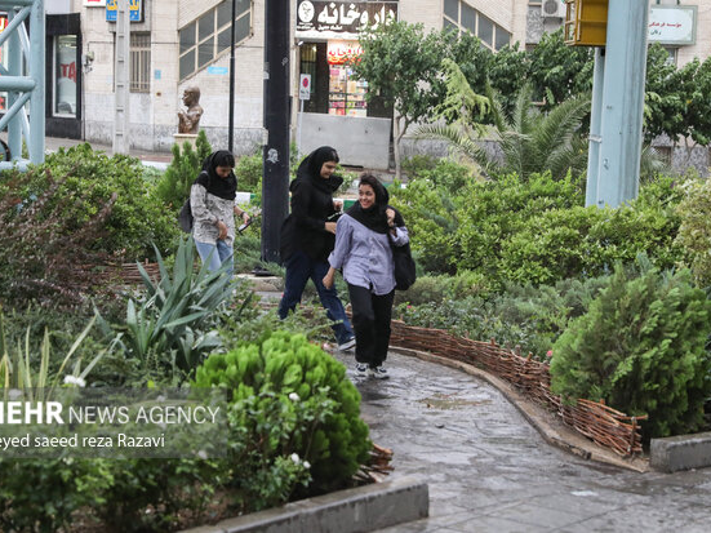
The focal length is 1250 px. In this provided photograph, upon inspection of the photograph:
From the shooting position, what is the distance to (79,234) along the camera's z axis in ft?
27.8

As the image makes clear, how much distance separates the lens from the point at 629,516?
21.9ft

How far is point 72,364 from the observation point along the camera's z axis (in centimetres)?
696

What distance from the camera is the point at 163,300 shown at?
27.1 feet

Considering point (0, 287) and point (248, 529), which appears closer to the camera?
point (248, 529)

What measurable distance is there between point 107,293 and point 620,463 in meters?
3.50

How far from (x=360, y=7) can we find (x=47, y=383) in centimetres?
3939

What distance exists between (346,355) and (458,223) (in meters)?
3.36

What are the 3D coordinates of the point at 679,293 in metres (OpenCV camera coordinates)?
(2.20, 0.18, 8.53)

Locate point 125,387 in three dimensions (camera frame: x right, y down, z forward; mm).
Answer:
(-1235, 652, 6732)

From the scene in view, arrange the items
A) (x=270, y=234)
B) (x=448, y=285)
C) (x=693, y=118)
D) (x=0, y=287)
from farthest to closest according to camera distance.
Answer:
(x=693, y=118) → (x=270, y=234) → (x=448, y=285) → (x=0, y=287)

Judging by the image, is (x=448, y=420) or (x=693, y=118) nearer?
(x=448, y=420)

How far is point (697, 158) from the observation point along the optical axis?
42326 mm

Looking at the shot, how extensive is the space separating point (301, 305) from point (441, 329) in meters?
1.47

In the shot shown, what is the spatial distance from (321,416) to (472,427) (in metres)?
2.99

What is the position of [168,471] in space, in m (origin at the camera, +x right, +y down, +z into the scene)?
(-0.82, 0.90, 5.52)

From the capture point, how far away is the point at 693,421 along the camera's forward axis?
8.47m

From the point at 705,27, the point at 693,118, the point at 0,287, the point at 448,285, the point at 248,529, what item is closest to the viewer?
the point at 248,529

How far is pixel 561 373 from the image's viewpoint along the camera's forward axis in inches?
343

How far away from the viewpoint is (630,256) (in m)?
12.3

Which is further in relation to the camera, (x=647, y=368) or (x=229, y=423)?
(x=647, y=368)

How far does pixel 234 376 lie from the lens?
20.5 ft

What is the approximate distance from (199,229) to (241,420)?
21.2 feet
